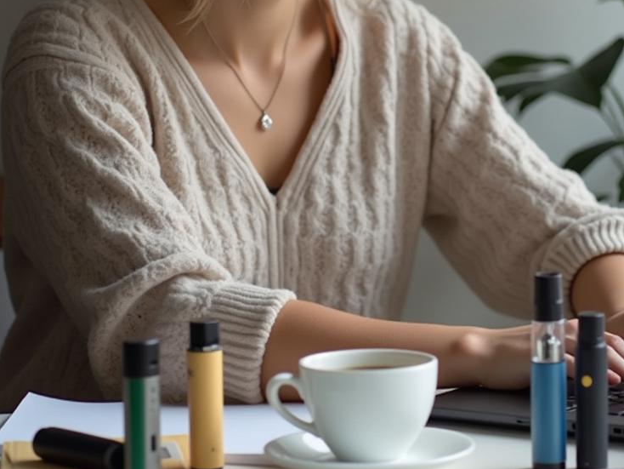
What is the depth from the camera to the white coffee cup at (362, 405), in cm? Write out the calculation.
Edges: (265, 394), (436, 394)
Actual span parallel to the image plane ≈ 11.5 cm
Span in pixels = 436 - 265 = 171 px
Focal length ≈ 2240 px
Depth = focal length × actual span / span in pixels = 2240 × 11.5 / 171 = 150.6 cm
